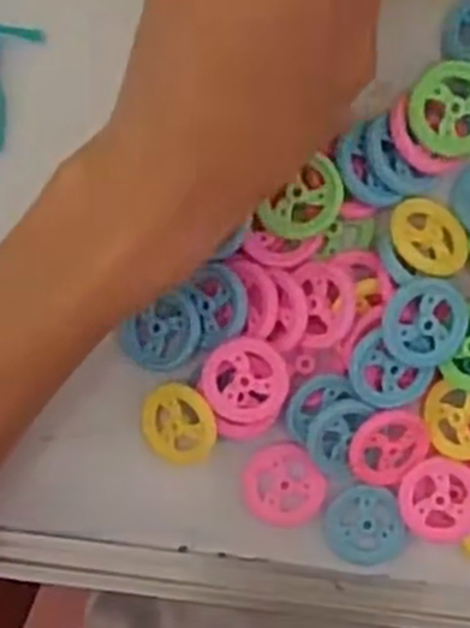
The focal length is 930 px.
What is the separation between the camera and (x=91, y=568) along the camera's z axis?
0.404m

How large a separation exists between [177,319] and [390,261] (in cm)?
7.6

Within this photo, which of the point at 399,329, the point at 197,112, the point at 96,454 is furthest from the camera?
the point at 96,454

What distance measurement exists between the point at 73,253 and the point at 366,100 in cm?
12.1

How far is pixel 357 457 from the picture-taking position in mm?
320

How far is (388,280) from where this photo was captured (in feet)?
1.026

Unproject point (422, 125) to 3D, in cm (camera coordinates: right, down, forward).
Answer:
(6.3, -6.2, 31.8)

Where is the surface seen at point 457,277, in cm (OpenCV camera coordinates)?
(7.8, -1.3, 32.9)

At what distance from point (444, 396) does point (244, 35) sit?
0.142 meters

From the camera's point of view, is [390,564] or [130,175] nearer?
[130,175]

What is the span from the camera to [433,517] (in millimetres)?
322

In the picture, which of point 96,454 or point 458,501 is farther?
point 96,454

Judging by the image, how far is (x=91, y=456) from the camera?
0.396 meters

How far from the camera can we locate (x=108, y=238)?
28.3 cm

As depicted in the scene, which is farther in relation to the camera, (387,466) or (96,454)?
(96,454)

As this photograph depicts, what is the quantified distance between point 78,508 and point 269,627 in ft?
0.374

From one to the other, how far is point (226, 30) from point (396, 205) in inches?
3.79

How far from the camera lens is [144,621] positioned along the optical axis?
0.438 meters

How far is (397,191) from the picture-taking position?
32.2cm

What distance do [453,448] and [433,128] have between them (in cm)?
10.9

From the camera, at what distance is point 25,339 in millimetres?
292

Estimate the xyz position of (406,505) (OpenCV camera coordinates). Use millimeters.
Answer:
(61, 68, 324)

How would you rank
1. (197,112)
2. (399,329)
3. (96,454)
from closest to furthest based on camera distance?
(197,112) < (399,329) < (96,454)
